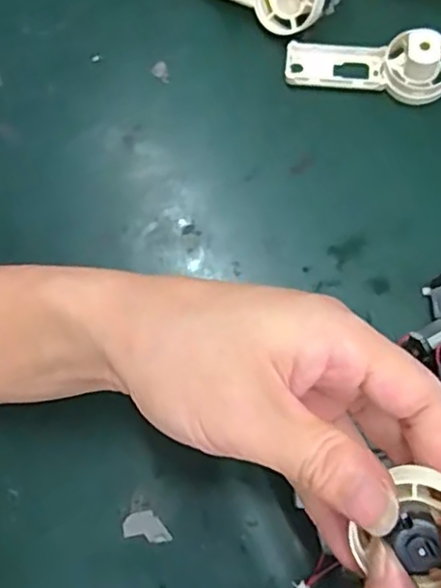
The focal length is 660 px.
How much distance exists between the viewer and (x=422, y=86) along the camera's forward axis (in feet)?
1.21

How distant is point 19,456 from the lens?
1.066ft

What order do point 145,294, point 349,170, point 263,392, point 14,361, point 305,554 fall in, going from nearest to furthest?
point 263,392, point 145,294, point 14,361, point 305,554, point 349,170

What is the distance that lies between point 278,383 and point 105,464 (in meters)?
0.15

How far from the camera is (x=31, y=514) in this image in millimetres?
320

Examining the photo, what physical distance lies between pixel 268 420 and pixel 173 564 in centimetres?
14.1

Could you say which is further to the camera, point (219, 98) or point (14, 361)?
point (219, 98)

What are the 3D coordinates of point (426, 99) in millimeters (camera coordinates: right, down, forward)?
(117, -110, 373)

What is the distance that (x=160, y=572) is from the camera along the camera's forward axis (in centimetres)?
30.8

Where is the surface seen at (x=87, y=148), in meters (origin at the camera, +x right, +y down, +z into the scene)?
(-0.076, -0.083, 0.381)

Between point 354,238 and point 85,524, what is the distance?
200 millimetres

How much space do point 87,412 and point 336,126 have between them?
20.9cm

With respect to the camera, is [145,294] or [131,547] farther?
[131,547]

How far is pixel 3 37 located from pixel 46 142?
0.254 feet

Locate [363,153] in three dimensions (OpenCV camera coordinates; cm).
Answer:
(8.1, -7.9, 37.0)

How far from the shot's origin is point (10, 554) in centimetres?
31.5

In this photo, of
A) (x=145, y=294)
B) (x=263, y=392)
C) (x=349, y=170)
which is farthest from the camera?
(x=349, y=170)

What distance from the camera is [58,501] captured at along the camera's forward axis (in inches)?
12.65

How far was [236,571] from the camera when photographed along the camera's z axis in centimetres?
30.7

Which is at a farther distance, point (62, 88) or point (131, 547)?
point (62, 88)

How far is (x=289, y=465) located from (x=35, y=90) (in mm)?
288

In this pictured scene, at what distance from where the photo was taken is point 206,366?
0.21 metres

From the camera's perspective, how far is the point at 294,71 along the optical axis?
1.254 ft
